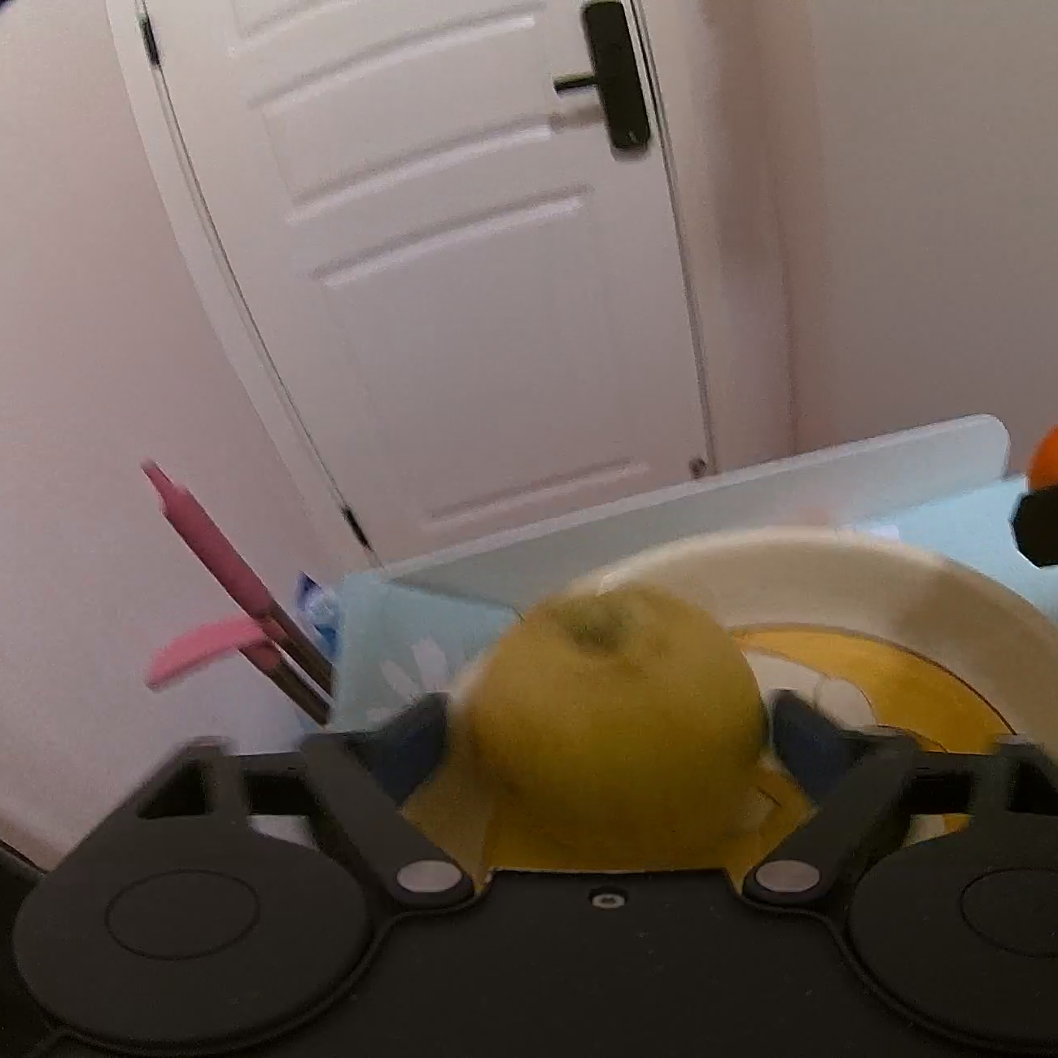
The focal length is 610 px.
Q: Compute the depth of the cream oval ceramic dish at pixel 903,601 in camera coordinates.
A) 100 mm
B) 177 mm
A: B
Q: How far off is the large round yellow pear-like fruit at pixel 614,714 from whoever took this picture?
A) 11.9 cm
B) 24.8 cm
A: A
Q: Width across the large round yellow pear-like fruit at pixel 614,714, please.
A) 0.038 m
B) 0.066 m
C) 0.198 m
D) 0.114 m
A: B
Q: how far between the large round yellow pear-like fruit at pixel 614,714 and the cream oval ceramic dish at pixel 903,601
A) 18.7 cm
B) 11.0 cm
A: B
